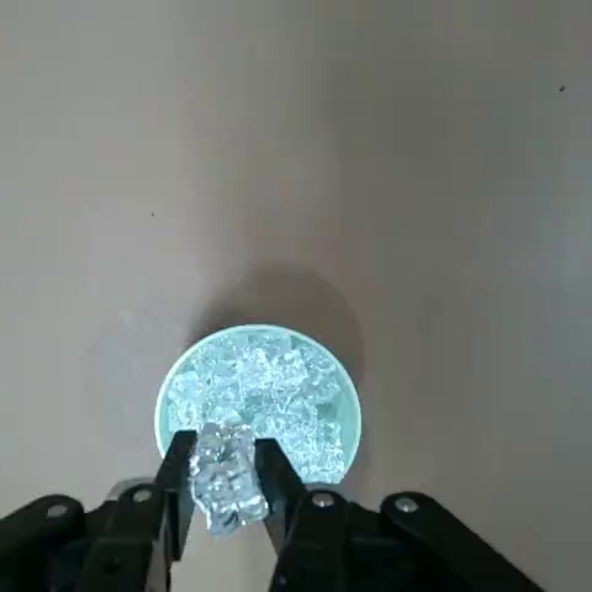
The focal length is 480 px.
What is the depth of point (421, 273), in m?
0.35
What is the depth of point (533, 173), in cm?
33.9
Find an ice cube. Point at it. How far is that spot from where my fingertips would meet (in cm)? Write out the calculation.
Where the fingertips would meet: pixel (232, 458), depth: about 15.6 cm
Ice cube: pixel (228, 497), depth: about 13.3 cm
Ahead = object depth - fingertip depth = 13.3 - 15.6 = -2.3 cm
Right of the fingertips: about 0.0 cm
Down from the fingertips: about 0.4 cm
Distance = sqrt(ahead^2 + right^2 + down^2) = sqrt((-2.3)^2 + 0.0^2 + 0.4^2) = 2.3 cm
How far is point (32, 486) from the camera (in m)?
0.38
